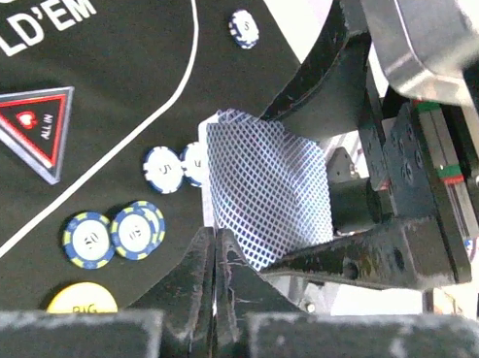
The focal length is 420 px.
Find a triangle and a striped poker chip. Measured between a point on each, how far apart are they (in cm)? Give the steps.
Triangle: at (25, 116), depth ≈ 27.2 cm
Striped poker chip: at (88, 248), depth ≈ 29.0 cm
Offset across the image ≈ 9.6 cm
Depth offset = 29.0 − 27.2 = 1.8 cm
Straight-line distance = √(offset across the image² + depth offset²) = √(9.6² + 1.8²) = 9.8 cm
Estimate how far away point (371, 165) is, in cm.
22.0
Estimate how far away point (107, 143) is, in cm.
32.2
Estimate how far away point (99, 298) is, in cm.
28.8
